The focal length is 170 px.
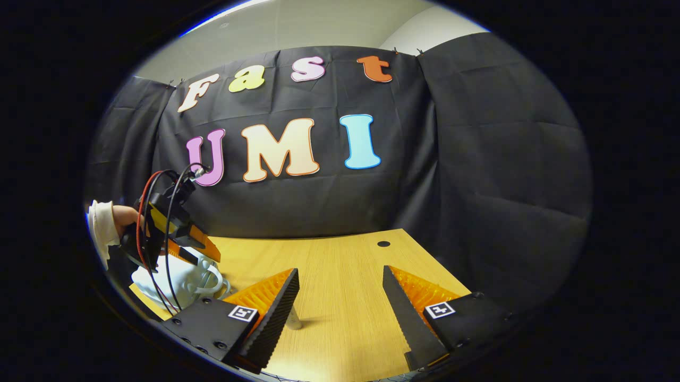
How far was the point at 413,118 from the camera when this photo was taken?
2.561 feet

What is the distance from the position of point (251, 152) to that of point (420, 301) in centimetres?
89.6

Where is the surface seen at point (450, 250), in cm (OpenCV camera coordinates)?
(60.6, 33.6, 75.0)

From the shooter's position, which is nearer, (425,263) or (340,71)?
(425,263)

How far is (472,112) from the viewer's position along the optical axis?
0.53 m

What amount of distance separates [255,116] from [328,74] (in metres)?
0.50

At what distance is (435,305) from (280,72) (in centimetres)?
121.8

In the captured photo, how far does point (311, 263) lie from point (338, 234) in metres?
0.28

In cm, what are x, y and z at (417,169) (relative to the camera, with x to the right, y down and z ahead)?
(40.4, -15.6, 81.1)

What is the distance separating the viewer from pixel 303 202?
80.2 cm

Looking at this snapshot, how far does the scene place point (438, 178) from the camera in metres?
0.82

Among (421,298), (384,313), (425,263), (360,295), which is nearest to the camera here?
(421,298)

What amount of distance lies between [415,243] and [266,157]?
0.82 meters

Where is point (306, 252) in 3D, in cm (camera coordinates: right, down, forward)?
(-14.0, 27.3, 68.0)

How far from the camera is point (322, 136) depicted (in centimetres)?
78.1

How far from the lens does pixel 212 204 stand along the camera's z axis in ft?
2.45

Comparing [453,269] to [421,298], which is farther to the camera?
[453,269]

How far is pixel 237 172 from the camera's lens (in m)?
0.75

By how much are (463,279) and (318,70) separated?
5.194 ft

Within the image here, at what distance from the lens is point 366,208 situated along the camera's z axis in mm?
831

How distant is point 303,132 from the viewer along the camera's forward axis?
0.77 meters

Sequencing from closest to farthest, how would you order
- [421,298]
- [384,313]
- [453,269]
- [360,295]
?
[421,298], [384,313], [360,295], [453,269]

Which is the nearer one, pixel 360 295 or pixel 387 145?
pixel 360 295
